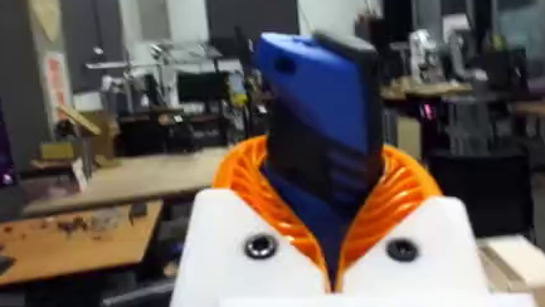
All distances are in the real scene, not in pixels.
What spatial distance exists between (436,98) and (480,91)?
1.513 feet

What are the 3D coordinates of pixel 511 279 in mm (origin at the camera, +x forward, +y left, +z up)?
(853, -456, -242)

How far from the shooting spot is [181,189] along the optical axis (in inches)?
97.00

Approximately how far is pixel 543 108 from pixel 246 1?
157.69 inches

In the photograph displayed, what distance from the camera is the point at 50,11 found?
3.755 metres

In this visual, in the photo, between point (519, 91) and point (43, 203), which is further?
point (519, 91)

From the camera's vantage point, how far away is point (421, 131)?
437.7 cm

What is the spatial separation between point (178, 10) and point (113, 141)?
10.316ft

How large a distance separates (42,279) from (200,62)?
4.564 m

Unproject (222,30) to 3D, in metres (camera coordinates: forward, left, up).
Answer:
(6.147, 0.665, 1.642)

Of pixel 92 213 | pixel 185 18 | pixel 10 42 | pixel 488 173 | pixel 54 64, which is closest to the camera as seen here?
pixel 488 173

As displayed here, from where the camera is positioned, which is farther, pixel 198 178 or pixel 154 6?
pixel 154 6

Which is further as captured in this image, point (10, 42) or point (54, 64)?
point (54, 64)

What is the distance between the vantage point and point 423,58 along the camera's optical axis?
16.236ft

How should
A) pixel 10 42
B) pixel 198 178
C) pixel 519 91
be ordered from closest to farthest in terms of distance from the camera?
pixel 198 178
pixel 10 42
pixel 519 91

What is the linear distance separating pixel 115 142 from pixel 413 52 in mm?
3331

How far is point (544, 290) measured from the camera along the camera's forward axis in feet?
2.537

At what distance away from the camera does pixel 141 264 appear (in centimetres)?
154.3

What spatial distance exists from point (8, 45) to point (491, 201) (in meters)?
3.106

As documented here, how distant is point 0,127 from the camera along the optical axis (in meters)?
1.874

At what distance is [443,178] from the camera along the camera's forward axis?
1.910 meters

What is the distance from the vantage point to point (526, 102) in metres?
4.211

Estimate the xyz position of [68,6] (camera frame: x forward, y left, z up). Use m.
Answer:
(4.399, 1.879, 1.367)
